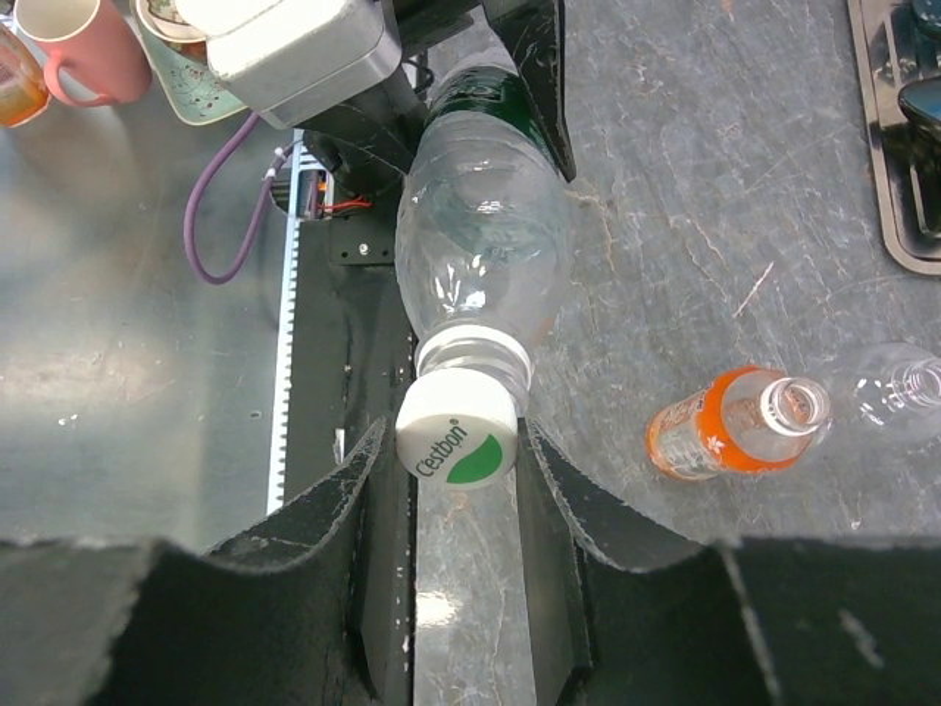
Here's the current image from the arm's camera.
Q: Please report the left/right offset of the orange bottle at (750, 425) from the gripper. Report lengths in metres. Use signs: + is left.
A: -0.160
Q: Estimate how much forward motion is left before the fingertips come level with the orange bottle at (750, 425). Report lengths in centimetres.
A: 9.4
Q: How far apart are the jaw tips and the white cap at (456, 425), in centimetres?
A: 2.0
